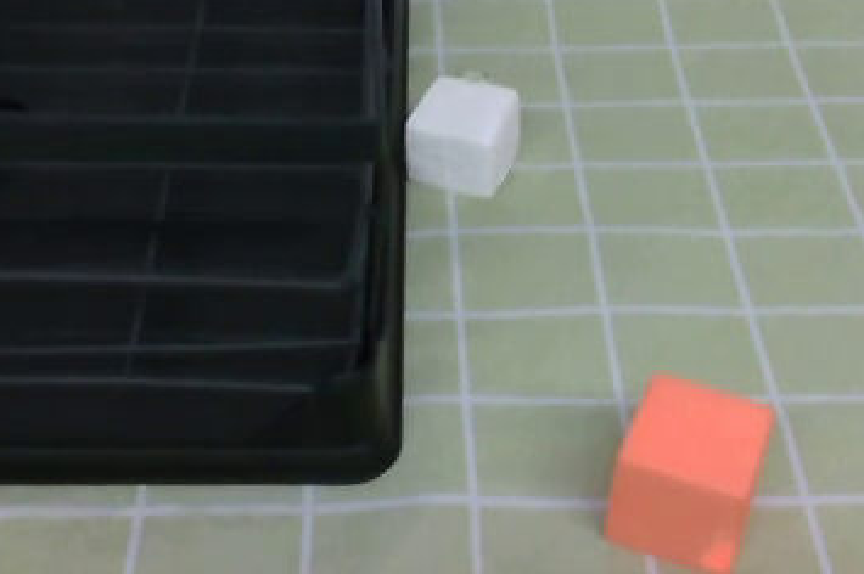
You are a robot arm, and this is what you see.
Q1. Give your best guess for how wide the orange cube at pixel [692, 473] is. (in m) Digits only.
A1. 0.039

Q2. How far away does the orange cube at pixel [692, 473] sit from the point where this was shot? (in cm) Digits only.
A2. 42.0

